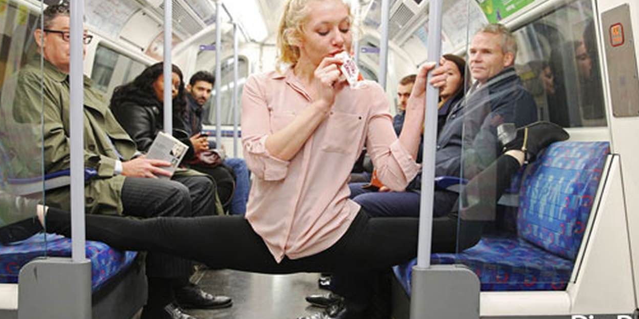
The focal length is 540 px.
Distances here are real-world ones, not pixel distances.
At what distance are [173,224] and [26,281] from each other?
1.67 feet

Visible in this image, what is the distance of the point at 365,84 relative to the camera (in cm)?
177

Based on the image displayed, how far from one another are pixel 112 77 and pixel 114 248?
3.57m

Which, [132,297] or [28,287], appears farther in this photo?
[132,297]

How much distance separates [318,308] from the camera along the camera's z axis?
2881mm

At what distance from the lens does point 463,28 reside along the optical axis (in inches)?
91.7

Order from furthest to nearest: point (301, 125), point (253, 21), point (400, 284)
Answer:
point (253, 21) > point (400, 284) > point (301, 125)

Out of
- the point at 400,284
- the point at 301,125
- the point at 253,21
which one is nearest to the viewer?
the point at 301,125

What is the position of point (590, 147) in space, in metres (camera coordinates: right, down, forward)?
(0.98, -0.04, 1.98)

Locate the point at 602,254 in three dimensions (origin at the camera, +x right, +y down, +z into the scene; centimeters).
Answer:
(97, 33, 188)

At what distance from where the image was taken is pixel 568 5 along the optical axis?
204 cm

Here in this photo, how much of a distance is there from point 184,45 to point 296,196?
5.71m

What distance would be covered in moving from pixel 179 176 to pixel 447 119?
145cm

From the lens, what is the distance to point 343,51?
177cm

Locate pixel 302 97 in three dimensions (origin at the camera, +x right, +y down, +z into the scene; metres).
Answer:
(-0.06, -0.21, 1.82)

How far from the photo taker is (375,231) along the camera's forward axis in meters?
1.83

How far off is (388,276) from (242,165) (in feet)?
9.24

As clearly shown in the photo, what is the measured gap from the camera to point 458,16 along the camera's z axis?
9.93 ft

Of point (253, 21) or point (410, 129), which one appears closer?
point (410, 129)

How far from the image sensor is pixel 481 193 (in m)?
1.90

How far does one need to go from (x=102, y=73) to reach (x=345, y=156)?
396 centimetres

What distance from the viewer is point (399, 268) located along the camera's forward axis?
226 centimetres

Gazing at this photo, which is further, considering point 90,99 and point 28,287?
point 90,99
